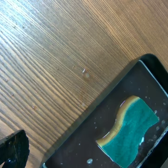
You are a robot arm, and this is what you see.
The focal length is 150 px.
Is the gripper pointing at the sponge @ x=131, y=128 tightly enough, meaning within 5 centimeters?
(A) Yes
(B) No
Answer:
B
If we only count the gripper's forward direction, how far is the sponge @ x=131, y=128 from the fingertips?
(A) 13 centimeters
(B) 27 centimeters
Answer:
A
